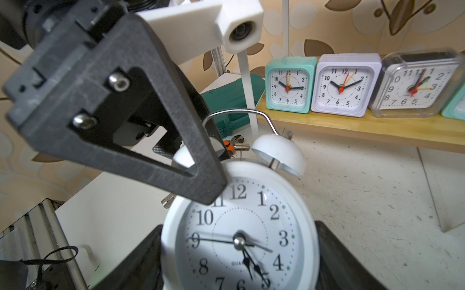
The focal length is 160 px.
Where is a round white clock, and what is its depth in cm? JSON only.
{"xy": [243, 243], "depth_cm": 7.4}
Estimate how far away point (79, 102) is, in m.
0.06
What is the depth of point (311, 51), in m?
0.53
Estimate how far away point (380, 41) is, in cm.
42.0
